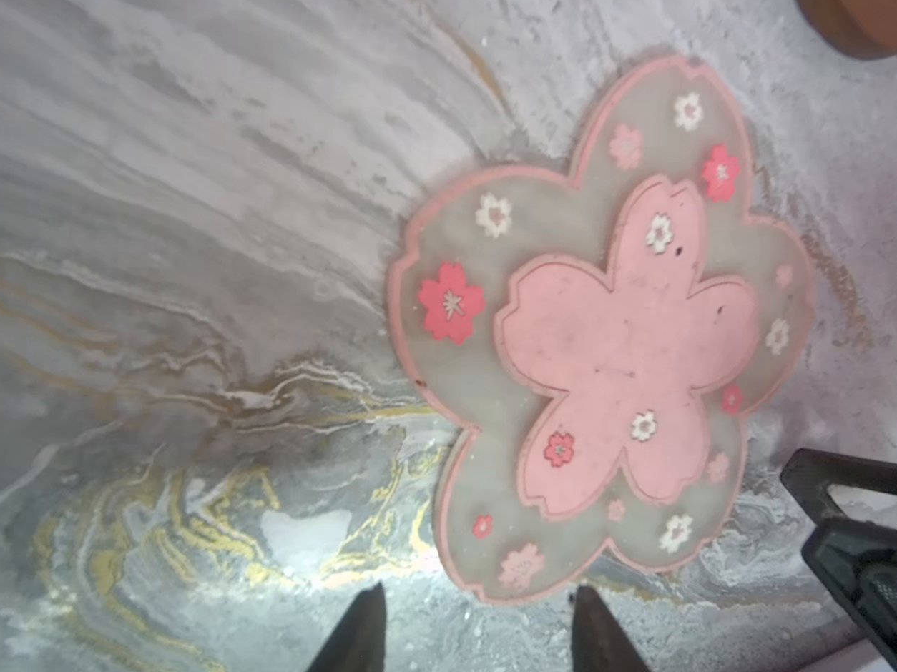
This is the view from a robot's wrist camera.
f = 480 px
Exercise: find the lateral displacement from the fingertips to the pink flower coaster at <608, 332>. (Unit: inches)
Answer:
right by 1.6 inches
As the gripper's camera sees it, which way, up or down, to aim at the pink flower coaster at <608, 332>?
Answer:
up
If the end effector travels 1.3 inches straight along where it's pointed, does it stop short of the pink flower coaster at <608, 332>?
Answer:
yes
